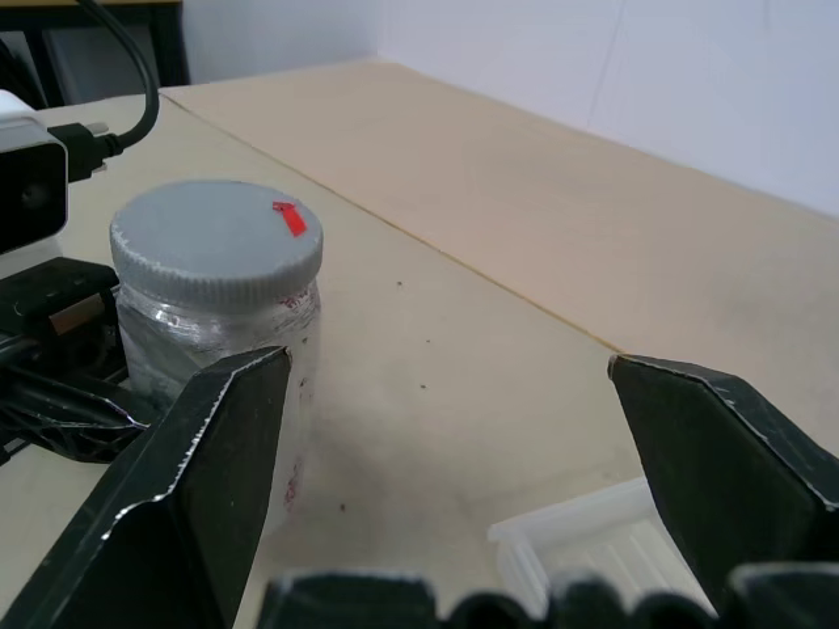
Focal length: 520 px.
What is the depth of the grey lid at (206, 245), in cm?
12.9
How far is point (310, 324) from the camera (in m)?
0.148
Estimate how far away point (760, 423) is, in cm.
6.6
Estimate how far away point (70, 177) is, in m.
0.178
